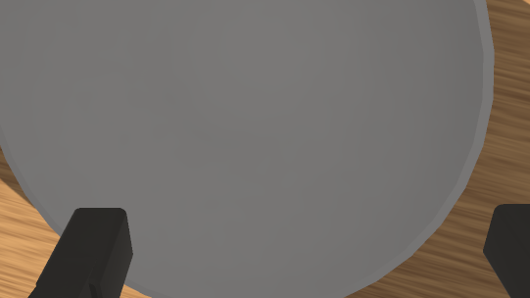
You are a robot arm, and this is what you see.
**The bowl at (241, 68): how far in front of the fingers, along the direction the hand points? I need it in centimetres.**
10.4

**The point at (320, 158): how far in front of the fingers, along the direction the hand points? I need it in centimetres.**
8.9

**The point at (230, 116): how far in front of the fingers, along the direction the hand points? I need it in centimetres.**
10.0

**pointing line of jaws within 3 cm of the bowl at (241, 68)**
Yes

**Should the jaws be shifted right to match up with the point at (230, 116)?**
No

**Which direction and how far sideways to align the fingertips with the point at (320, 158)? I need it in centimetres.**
right 1.7

